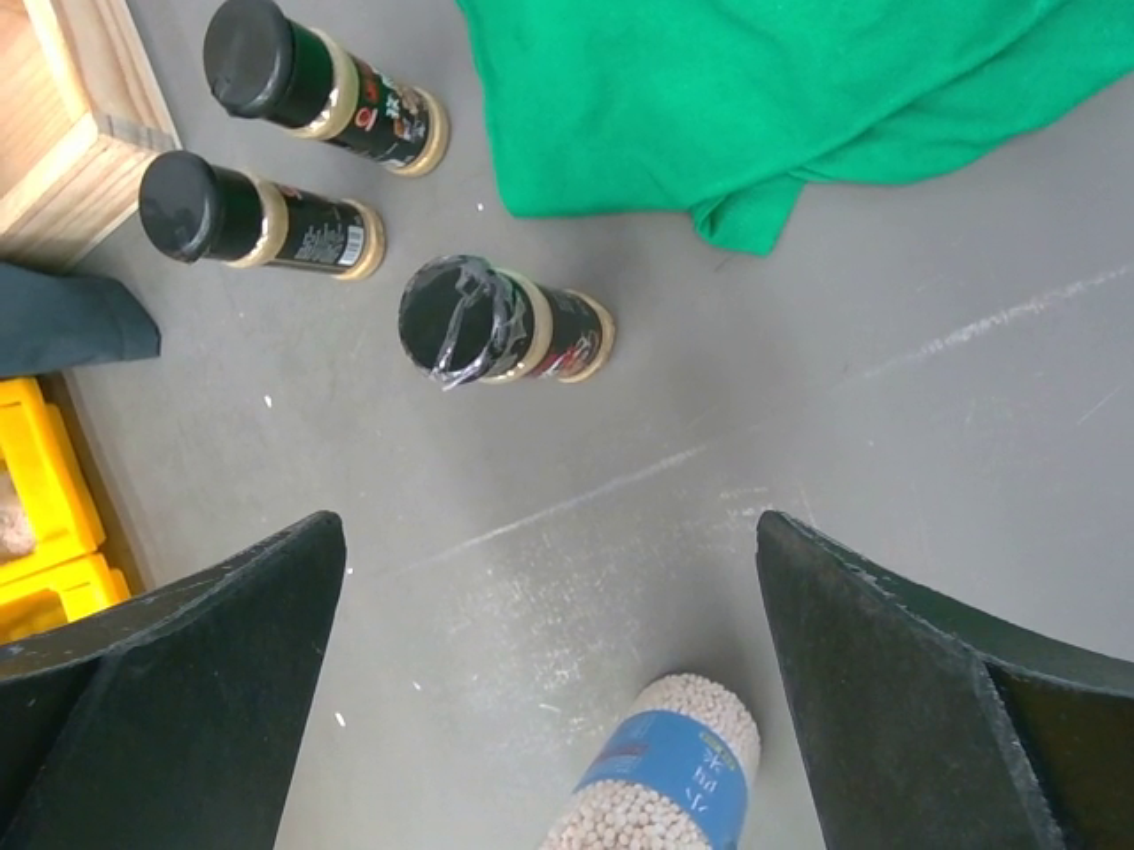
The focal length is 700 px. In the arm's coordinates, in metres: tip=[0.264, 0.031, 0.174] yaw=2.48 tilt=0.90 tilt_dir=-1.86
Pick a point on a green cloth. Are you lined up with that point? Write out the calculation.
Green cloth: at (706, 107)
Where the gripper would land if lowered straight down: (711, 460)
Offset right in the image ≈ 0.002 m
Offset up in the image ≈ 0.138 m
Image right, in the arm's axes = (cos(yaw), sin(yaw)) = (cos(2.48), sin(2.48)) = (-0.789, 0.614)
Image up, in the arm's axes = (-sin(yaw), cos(yaw)) = (-0.614, -0.789)
Move = offset right · image right + offset up · image up = 0.002 · (-0.789, 0.614) + 0.138 · (-0.614, -0.789) = (-0.086, -0.108) m
Goal = tip + move = (0.264, 0.031) + (-0.086, -0.108) = (0.178, -0.077) m
Length of the move = √((-0.086)² + (-0.108)²) = 0.138 m
Lined up (within 0.02 m)? 0.138 ≥ 0.02, so no
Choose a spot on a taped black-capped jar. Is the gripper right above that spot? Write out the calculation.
Taped black-capped jar: at (473, 319)
Where the gripper would land if lowered straight down: (711, 460)
Offset right in the image ≈ -0.051 m
Offset up in the image ≈ 0.050 m
Image right, in the arm's axes = (cos(yaw), sin(yaw)) = (cos(2.48), sin(2.48)) = (-0.789, 0.614)
Image up, in the arm's axes = (-sin(yaw), cos(yaw)) = (-0.614, -0.789)
Move = offset right · image right + offset up · image up = -0.051 · (-0.789, 0.614) + 0.050 · (-0.614, -0.789) = (0.010, -0.071) m
Goal = tip + move = (0.264, 0.031) + (0.010, -0.071) = (0.274, -0.040) m
Length of the move = √(0.010² + (-0.071)²) = 0.072 m
Lined up (within 0.02 m)? 0.072 ≥ 0.02, so no
